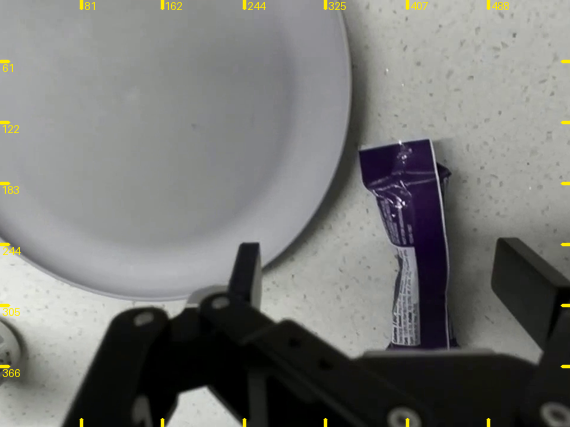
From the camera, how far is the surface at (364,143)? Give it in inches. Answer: 10.2 inches
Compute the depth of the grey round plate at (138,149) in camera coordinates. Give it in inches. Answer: 10.8 inches
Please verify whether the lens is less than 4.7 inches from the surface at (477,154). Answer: no
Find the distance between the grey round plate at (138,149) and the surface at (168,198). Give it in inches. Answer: 1.4 inches
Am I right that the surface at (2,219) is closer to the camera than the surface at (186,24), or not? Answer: no
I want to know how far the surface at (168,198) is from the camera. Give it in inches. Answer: 11.1 inches
